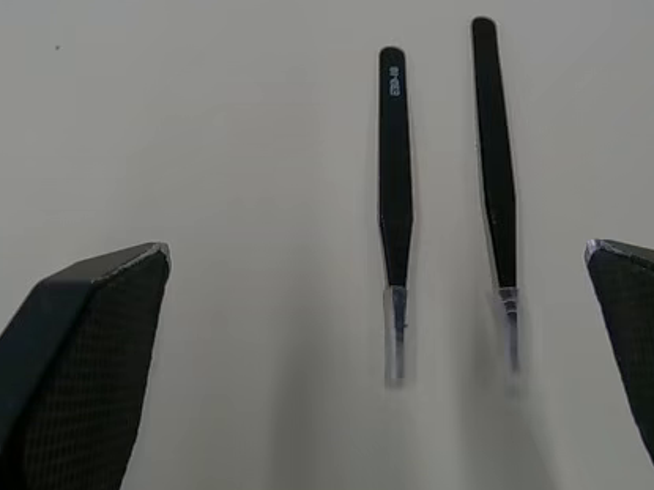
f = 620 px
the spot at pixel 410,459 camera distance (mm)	131
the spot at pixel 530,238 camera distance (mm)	164
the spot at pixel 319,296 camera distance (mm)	151
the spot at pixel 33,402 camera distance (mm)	60
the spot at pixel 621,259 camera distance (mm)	92
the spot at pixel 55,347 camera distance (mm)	65
